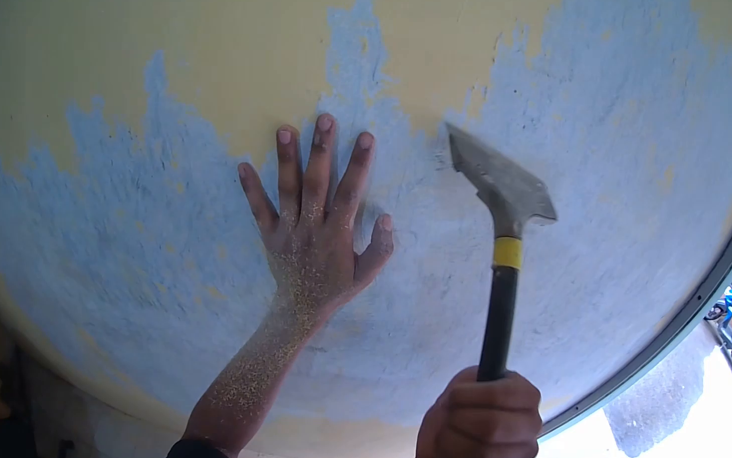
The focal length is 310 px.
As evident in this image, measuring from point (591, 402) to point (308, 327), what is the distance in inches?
45.75

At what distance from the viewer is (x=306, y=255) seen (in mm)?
254

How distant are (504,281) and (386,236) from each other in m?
0.107

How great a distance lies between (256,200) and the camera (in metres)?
0.241

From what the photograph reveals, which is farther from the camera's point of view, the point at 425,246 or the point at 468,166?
the point at 425,246

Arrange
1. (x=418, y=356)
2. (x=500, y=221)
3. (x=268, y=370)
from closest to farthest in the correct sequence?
(x=500, y=221) → (x=268, y=370) → (x=418, y=356)

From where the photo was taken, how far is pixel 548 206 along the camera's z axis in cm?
21.0

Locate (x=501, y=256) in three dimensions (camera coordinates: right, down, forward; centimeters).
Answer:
(8.9, 1.8, 18.7)

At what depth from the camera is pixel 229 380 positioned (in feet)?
0.906

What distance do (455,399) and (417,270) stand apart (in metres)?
0.169

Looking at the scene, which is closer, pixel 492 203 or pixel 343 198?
pixel 492 203

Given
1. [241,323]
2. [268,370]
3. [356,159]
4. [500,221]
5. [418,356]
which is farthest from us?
[418,356]

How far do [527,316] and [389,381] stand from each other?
0.835ft

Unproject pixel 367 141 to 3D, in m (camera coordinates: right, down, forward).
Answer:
(0.001, -0.064, 0.220)

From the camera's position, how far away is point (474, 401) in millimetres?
144

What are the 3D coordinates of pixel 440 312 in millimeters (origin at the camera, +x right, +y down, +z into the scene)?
(91, 103, 359)

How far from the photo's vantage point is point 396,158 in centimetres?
23.7

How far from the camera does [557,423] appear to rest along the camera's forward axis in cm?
88.2

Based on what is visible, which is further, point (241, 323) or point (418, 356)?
point (418, 356)

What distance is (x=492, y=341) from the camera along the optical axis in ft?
0.563

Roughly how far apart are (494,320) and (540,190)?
11.2 centimetres

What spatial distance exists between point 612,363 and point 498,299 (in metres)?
0.800

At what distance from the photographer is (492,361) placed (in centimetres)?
16.6
